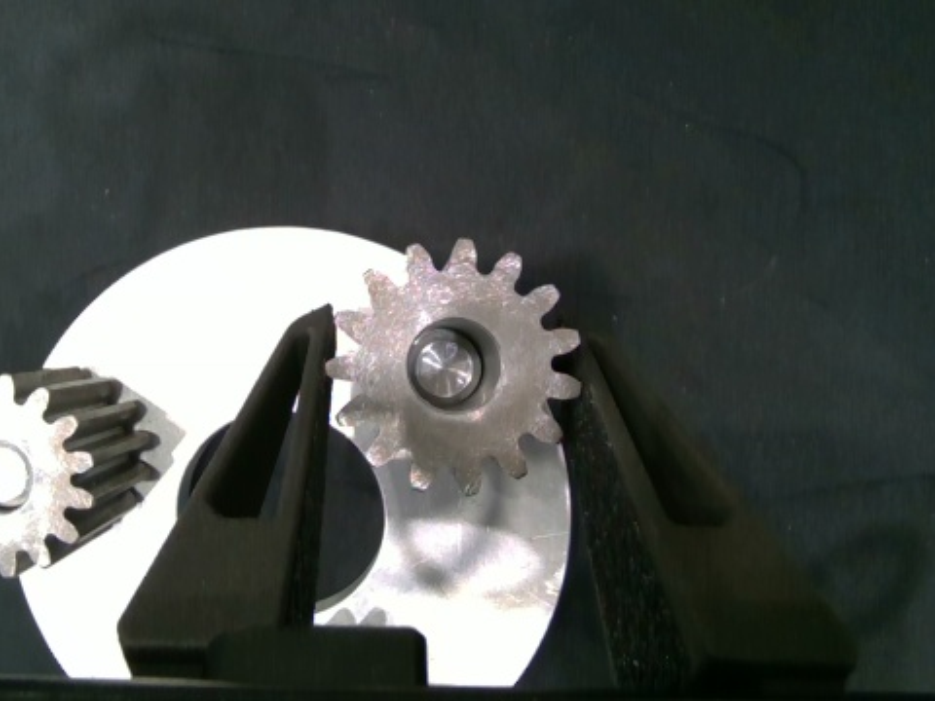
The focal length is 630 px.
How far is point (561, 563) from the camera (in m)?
0.149
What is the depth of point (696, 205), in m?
0.152
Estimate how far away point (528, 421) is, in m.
0.103
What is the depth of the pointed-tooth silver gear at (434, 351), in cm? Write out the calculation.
True size ≈ 3.7 cm
Opposite edges: (368, 295), (541, 441)
Apparent size = √((541 − 368)² + (441 − 295)²) = 226 px
Depth = focal length × true size ÷ apparent size = 630 × 3.7 ÷ 226 = 10.3 cm
